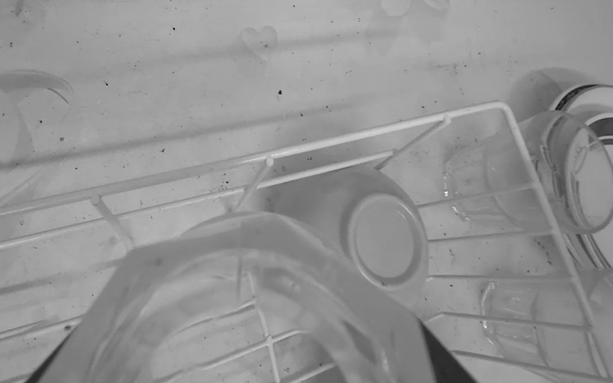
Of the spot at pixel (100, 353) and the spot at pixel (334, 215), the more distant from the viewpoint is the spot at pixel (334, 215).
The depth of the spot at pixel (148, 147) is 265 mm.
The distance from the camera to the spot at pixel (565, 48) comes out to 461 mm.
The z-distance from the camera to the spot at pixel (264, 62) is 311 mm.
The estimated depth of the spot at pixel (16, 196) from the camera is 228 mm.
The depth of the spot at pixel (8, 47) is 232 mm.
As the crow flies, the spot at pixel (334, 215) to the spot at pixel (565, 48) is 403 mm.
